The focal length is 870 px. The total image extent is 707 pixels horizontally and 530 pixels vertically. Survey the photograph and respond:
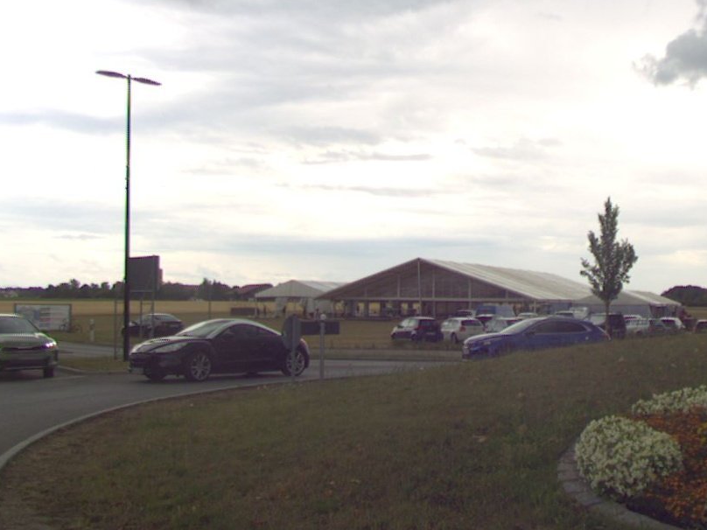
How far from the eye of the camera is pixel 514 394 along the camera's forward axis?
804 cm

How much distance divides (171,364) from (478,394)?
37.5 feet

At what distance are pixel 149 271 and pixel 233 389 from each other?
858cm

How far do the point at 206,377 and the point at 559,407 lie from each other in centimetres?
1324

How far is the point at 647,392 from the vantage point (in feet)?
23.8

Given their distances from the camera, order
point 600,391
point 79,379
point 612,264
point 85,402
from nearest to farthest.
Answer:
point 600,391
point 85,402
point 79,379
point 612,264

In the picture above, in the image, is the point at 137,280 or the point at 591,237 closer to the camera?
the point at 137,280

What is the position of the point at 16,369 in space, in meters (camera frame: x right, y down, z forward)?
(-7.63, 2.33, 20.95)

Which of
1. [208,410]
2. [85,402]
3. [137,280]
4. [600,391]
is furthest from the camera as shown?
[137,280]

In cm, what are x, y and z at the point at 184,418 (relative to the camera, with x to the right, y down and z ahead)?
(-222, 199, 1194)

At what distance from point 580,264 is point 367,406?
940 inches

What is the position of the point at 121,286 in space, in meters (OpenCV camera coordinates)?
(-6.79, 0.62, 26.83)

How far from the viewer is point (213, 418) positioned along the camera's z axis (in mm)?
11453

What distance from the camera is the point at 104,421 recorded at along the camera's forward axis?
11.7 meters

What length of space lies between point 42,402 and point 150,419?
4961 millimetres

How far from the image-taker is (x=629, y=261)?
31316 millimetres

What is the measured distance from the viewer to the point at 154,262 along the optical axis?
25616 millimetres

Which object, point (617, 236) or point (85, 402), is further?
point (617, 236)

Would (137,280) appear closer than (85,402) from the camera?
No

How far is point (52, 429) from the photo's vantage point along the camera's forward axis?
11.5 meters

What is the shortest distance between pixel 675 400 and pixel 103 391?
13.8 meters

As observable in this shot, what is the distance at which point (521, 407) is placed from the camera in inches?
291

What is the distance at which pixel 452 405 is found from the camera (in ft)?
26.4
